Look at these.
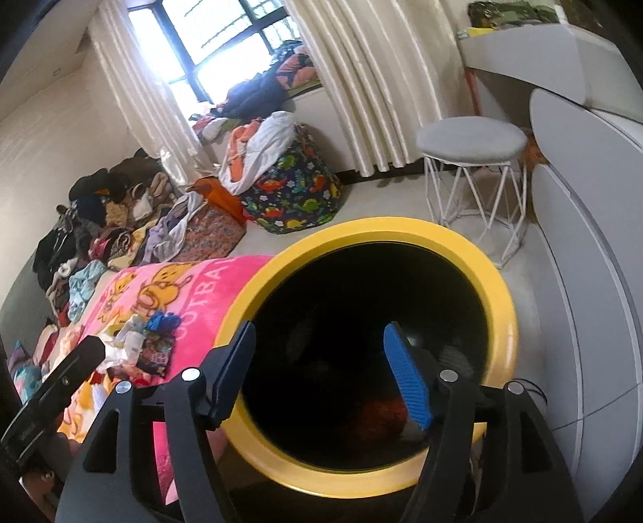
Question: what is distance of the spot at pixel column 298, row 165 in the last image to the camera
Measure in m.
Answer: About 1.087 meters.

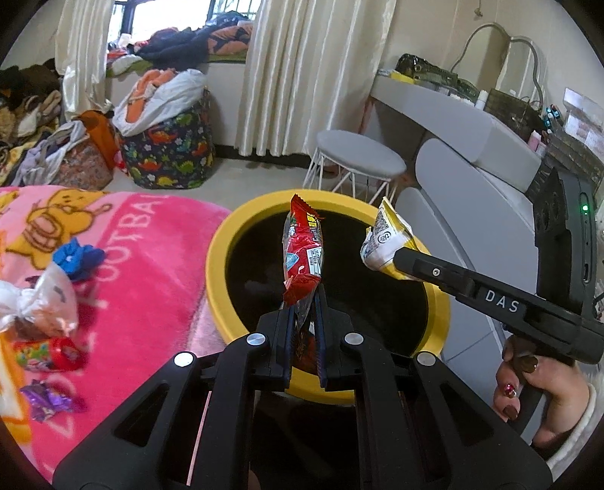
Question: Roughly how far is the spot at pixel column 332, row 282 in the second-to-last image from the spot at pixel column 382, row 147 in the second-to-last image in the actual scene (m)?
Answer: About 1.063 meters.

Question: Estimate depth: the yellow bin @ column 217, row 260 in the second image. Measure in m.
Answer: About 0.206 meters.

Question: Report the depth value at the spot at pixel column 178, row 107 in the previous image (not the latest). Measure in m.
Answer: About 1.266 meters.

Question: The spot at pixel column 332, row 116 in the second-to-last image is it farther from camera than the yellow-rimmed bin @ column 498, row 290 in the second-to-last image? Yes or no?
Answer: Yes.

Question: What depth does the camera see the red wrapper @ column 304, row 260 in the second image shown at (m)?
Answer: About 0.129 meters.

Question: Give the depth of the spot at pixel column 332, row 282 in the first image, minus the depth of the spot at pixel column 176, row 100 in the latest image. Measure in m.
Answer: -0.462 meters.

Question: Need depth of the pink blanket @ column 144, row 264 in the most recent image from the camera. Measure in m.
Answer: About 0.212 meters.

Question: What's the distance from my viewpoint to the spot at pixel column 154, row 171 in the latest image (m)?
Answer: About 0.959 meters.

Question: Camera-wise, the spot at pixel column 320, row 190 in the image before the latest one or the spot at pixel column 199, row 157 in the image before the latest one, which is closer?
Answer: The spot at pixel column 320, row 190 in the image before the latest one.

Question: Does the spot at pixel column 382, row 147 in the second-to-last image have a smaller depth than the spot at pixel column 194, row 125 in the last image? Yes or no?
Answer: No.

